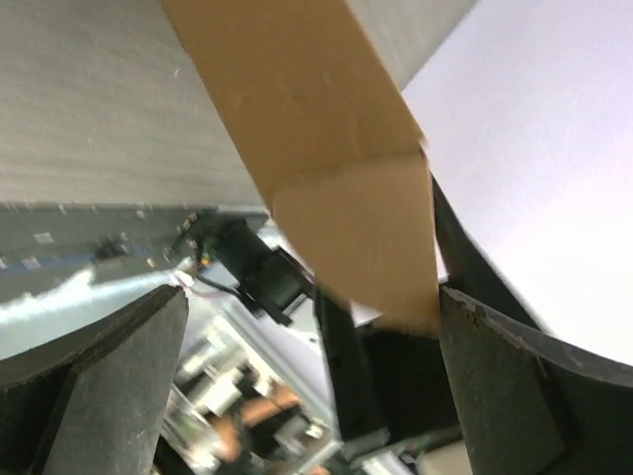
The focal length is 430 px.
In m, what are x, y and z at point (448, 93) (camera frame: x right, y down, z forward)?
(0.238, -0.261, 0.774)

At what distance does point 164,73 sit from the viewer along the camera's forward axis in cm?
29.9

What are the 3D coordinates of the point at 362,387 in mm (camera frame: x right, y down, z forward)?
(22, 72, 205)

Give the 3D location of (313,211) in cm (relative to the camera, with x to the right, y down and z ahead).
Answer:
(-0.1, -0.8, 12.8)

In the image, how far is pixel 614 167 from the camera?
70.0 centimetres

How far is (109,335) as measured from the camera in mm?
95

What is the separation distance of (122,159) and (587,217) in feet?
2.37

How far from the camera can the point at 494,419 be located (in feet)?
0.33

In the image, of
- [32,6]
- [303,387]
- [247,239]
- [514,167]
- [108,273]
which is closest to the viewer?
[32,6]

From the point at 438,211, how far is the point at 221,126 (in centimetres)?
25.0

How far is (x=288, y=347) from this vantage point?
2.832ft

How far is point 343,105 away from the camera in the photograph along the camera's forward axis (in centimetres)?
12.7

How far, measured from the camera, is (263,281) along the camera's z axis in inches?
20.88

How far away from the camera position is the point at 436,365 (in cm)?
22.1

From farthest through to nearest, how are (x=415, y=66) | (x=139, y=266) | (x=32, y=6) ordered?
1. (x=415, y=66)
2. (x=139, y=266)
3. (x=32, y=6)

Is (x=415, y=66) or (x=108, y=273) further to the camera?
(x=415, y=66)

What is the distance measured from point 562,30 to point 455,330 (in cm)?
78.9

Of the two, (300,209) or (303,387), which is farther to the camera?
(303,387)

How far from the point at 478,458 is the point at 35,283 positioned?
0.37 m

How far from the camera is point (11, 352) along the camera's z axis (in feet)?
1.35

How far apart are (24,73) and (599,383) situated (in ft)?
0.90

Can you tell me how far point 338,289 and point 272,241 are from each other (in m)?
0.64
